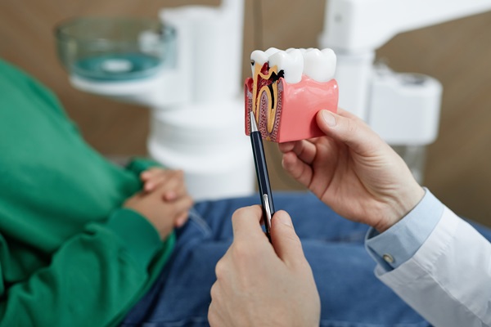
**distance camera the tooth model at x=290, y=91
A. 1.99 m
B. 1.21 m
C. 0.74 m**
C

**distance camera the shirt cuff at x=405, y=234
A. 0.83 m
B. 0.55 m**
A

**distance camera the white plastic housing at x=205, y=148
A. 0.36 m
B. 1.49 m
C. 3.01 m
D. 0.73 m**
B

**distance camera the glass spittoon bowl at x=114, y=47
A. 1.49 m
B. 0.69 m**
A

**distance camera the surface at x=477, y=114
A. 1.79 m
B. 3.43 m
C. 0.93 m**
A

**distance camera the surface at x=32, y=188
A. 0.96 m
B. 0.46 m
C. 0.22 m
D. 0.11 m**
A

